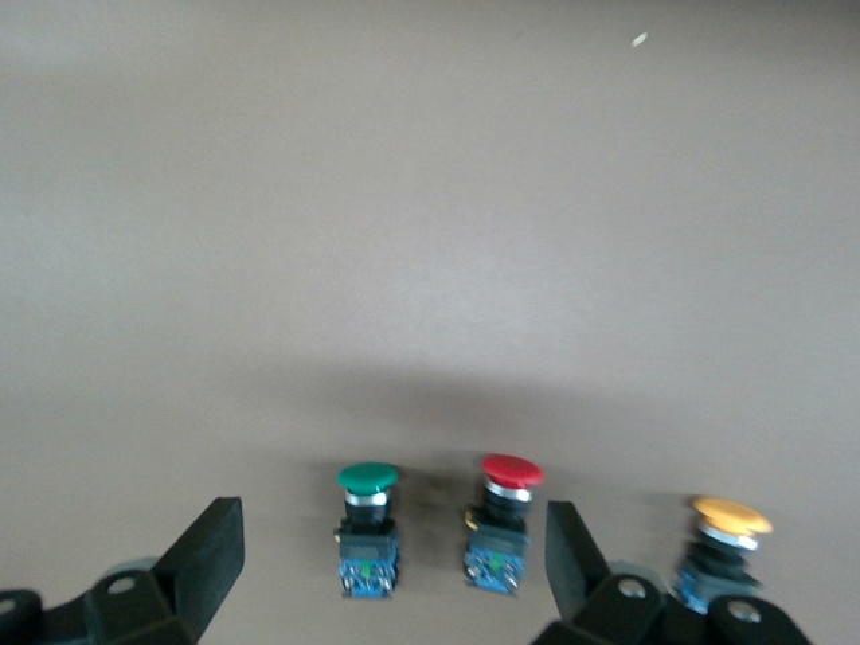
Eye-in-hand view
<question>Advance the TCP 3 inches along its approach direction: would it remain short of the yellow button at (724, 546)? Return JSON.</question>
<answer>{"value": true}</answer>
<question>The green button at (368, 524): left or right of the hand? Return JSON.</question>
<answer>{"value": "left"}</answer>
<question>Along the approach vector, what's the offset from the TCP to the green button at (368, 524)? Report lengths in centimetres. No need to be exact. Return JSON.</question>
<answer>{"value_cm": 16}</answer>
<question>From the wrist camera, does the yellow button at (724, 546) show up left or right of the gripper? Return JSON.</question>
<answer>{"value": "right"}</answer>
